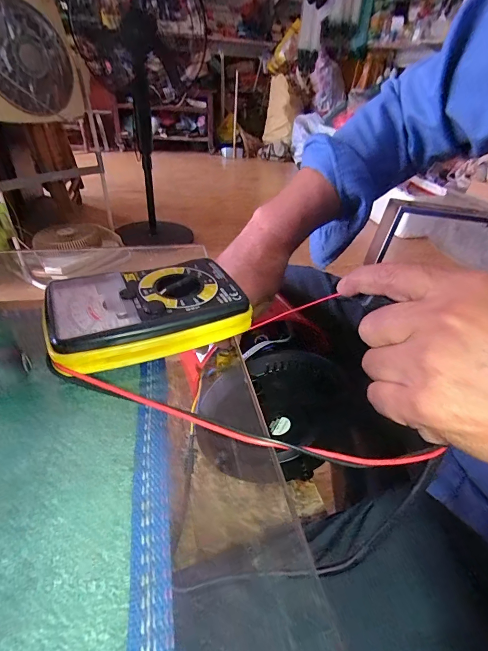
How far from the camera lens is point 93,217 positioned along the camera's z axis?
2.33m

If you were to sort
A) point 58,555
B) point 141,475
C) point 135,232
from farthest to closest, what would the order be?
point 135,232, point 141,475, point 58,555

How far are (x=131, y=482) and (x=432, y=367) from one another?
15.4 cm

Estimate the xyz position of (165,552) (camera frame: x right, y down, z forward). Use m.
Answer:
(-0.031, 0.088, 0.137)

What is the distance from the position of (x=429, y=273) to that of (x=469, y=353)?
0.172 ft

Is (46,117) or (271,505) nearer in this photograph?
(271,505)

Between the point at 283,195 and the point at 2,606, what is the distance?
0.40 metres

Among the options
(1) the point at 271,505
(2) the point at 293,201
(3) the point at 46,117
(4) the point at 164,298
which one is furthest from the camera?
(3) the point at 46,117

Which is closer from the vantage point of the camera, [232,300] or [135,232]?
[232,300]

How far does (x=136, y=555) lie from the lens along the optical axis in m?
0.13

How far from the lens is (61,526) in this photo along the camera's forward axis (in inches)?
5.39

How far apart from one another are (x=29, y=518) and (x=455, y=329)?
0.672ft

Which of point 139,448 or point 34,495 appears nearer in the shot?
point 34,495

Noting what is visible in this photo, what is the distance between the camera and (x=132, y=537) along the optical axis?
5.47 inches

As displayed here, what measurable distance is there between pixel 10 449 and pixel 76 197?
8.082 feet

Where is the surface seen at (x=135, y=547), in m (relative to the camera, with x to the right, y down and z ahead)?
(-0.042, 0.086, 0.136)

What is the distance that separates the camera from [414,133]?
15.02 inches

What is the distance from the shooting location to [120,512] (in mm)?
146

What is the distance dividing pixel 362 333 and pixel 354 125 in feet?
1.00

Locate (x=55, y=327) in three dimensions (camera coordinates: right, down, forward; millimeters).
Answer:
(-102, 1, 190)

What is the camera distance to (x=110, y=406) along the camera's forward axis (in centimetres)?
18.4

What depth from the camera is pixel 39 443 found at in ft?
0.54

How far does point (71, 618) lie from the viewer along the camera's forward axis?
0.380 feet
